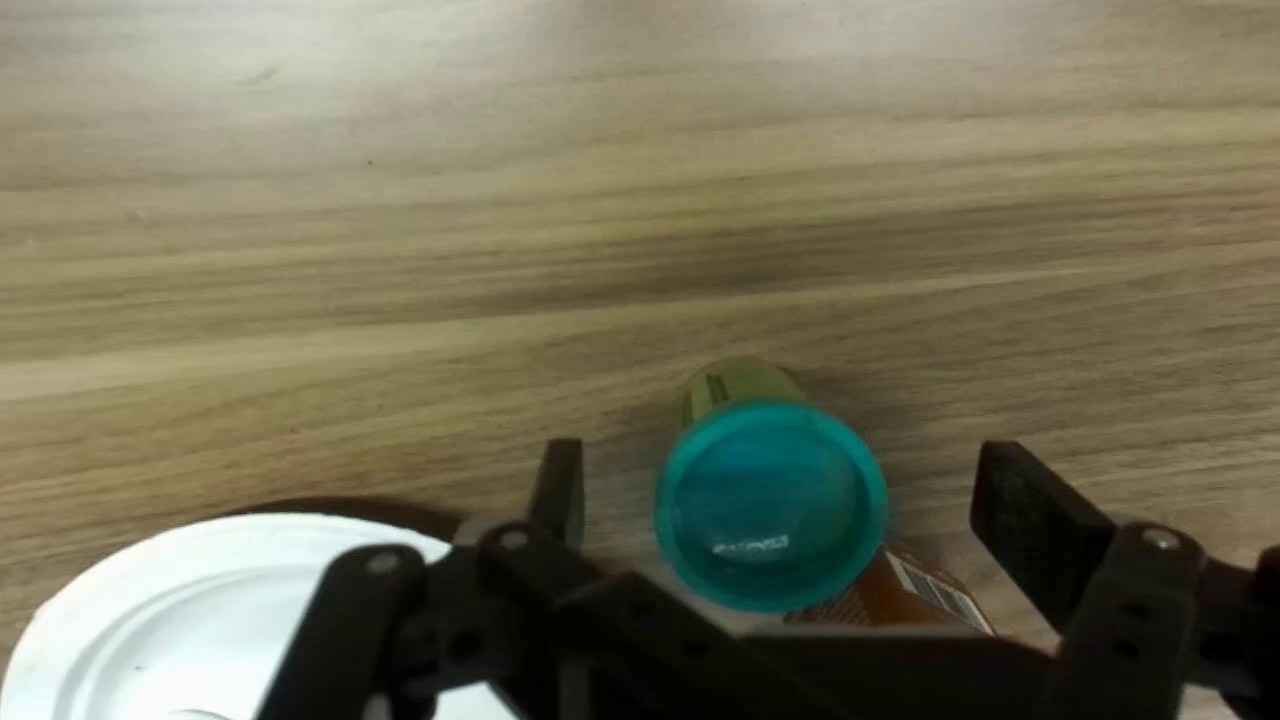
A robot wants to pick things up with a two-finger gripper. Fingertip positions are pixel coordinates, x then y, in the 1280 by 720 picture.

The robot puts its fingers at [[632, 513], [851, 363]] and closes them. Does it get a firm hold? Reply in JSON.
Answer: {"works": true}

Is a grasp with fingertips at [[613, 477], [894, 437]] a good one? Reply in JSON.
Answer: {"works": true}

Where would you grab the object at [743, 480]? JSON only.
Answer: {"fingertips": [[615, 499], [894, 415]]}

